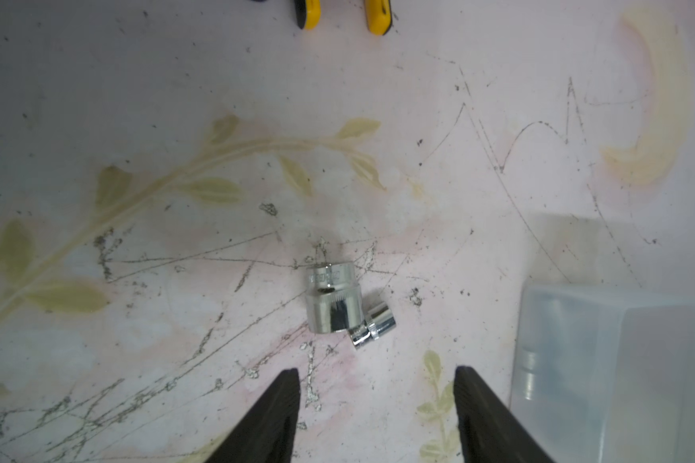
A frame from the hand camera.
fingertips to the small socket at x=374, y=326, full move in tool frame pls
0.1 cm left, 3.3 cm down and 5.9 cm forward
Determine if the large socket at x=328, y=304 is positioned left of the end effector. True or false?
True
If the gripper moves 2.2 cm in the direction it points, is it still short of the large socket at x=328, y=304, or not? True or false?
True
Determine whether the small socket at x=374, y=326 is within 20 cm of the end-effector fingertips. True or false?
True
